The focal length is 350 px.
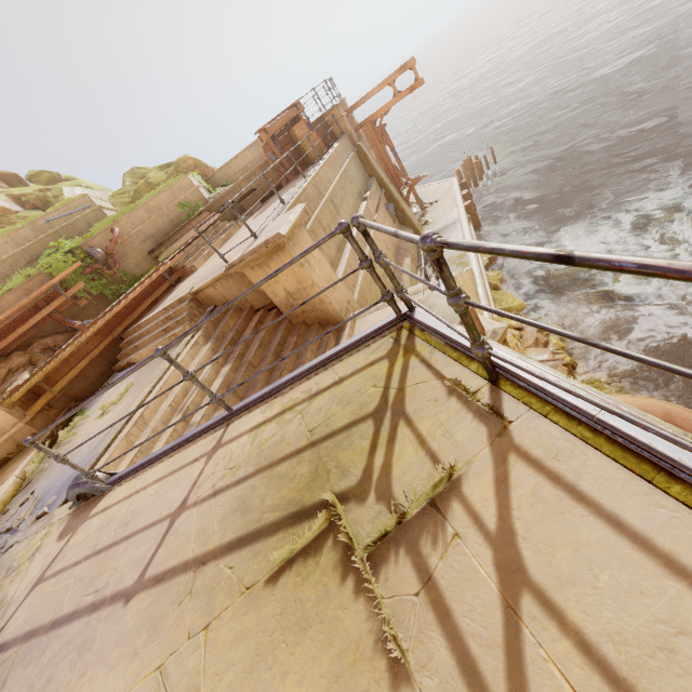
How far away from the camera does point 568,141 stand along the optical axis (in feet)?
71.1

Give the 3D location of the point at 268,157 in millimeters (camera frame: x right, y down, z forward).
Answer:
(-3177, -7754, 14219)

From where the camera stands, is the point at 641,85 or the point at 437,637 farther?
the point at 641,85

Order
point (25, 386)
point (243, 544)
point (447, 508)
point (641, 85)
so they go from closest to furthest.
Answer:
point (447, 508)
point (243, 544)
point (25, 386)
point (641, 85)

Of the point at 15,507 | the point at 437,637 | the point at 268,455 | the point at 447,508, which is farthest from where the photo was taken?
the point at 15,507

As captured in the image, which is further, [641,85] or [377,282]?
[641,85]

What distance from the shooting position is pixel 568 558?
1.32 m

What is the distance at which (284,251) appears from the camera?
6617 millimetres

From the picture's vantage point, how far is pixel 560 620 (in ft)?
3.98

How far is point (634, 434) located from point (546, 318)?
456 inches

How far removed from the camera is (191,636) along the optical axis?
2025 mm

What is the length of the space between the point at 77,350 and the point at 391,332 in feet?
30.3

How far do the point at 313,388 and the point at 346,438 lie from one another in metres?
0.82

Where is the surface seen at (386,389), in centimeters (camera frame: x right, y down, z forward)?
(30, 33, 260)

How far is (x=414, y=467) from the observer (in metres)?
1.98

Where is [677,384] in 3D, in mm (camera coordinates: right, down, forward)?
(7745, 897, 8086)

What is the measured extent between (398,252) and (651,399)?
12864 mm

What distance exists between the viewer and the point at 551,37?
46.2 m

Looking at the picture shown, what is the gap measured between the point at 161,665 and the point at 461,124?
49318mm

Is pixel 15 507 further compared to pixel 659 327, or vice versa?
pixel 659 327

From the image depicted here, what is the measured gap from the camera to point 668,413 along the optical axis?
8.66 ft

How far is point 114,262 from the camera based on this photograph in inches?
475

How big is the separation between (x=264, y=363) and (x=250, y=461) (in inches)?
154
